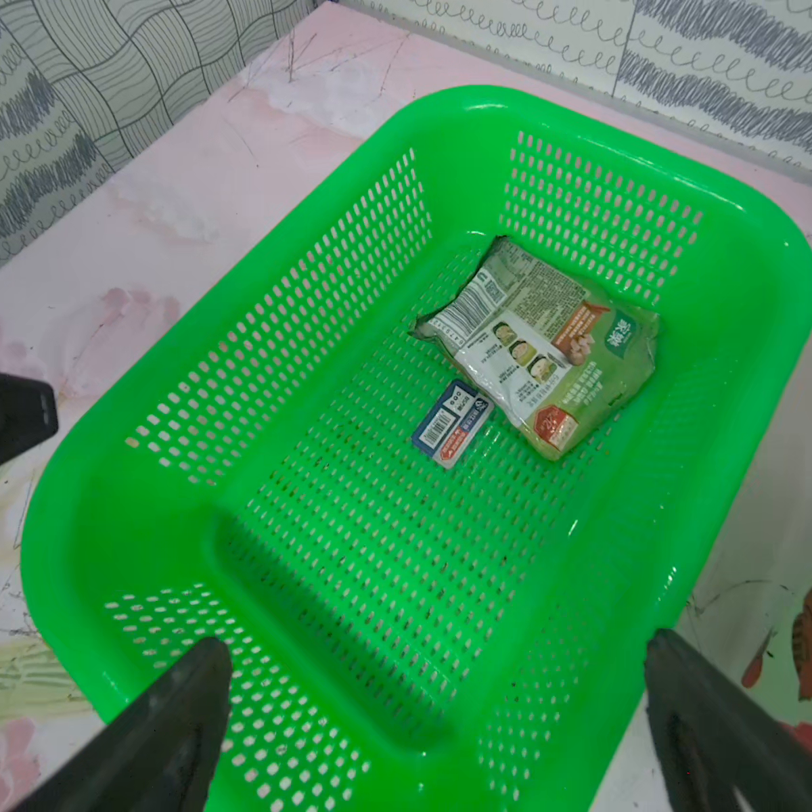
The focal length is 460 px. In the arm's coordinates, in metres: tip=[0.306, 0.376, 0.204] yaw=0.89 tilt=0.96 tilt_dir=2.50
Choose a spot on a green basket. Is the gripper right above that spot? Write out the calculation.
Green basket: pixel (434, 610)
Going straight down, the gripper lands at: (449, 659)
Gap right in the image ≈ -0.008 m
Gap up in the image ≈ 0.023 m
Image right, in the arm's axes = (cos(yaw), sin(yaw)) = (cos(0.89), sin(0.89)) = (0.629, 0.777)
Image up, in the arm's axes = (-sin(yaw), cos(yaw)) = (-0.777, 0.629)
Move = gap right * image right + gap up * image up = -0.008 * (0.629, 0.777) + 0.023 * (-0.777, 0.629) = (-0.023, 0.008) m
Target = tip + move = (0.306, 0.376) + (-0.023, 0.008) = (0.283, 0.384) m
Distance to move = sqrt((-0.023)^2 + 0.008^2) = 0.024 m
Lined up (within 0.02 m)? 0.024 >= 0.02, so no
